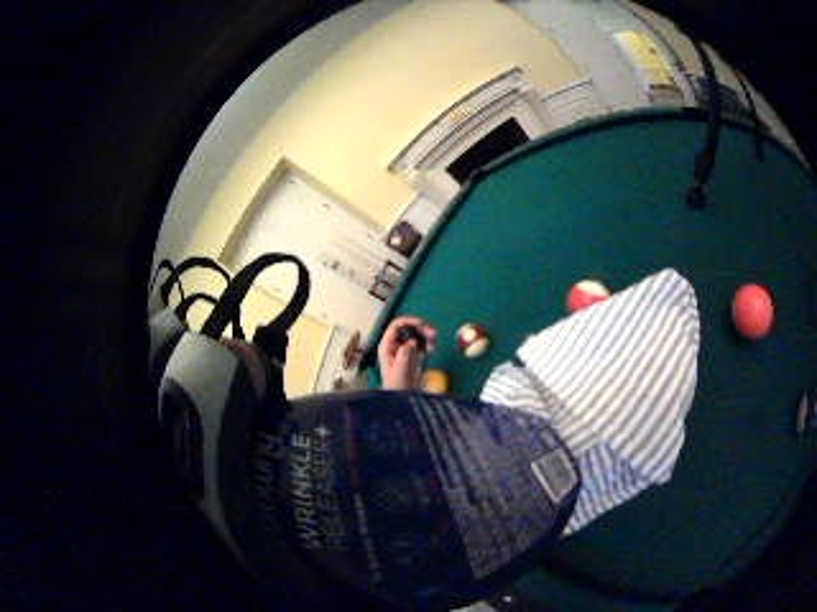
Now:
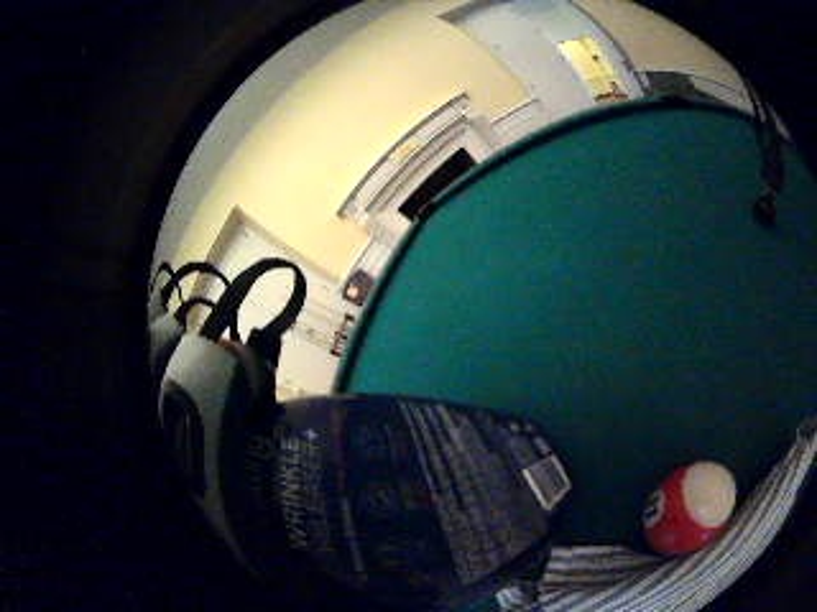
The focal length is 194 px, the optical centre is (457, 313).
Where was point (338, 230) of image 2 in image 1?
[386, 183]
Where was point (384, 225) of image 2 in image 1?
[432, 183]
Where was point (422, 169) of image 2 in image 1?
[472, 134]
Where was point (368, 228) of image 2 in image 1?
[416, 183]
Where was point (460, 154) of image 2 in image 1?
[511, 123]
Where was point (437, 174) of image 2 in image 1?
[488, 139]
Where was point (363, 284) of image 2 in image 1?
[407, 234]
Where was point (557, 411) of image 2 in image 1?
[542, 281]
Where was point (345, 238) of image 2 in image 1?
[393, 191]
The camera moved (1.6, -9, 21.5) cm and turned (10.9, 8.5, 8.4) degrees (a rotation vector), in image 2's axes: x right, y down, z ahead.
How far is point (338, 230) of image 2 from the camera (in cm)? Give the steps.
In image 1: (386, 183)
Lens distortion: too large to triangulate
Estimated depth ≈ 214.4 cm
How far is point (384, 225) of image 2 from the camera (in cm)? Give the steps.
In image 1: (432, 183)
Lens distortion: too large to triangulate
Estimated depth ≈ 228.2 cm
